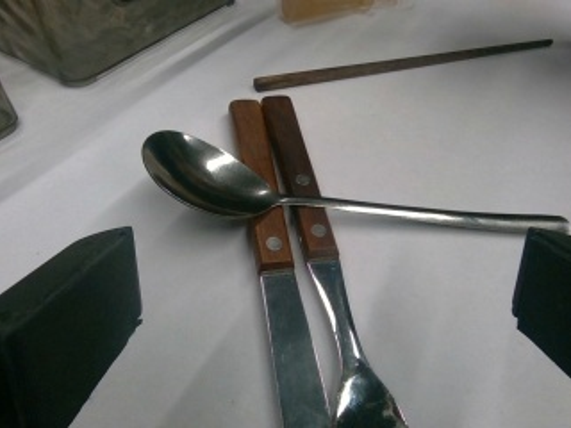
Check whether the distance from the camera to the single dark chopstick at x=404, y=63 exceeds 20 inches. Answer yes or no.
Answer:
no
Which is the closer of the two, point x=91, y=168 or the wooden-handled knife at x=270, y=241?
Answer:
The wooden-handled knife at x=270, y=241 sits closer.
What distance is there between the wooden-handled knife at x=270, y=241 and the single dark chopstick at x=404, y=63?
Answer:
Close to 7.0 inches.
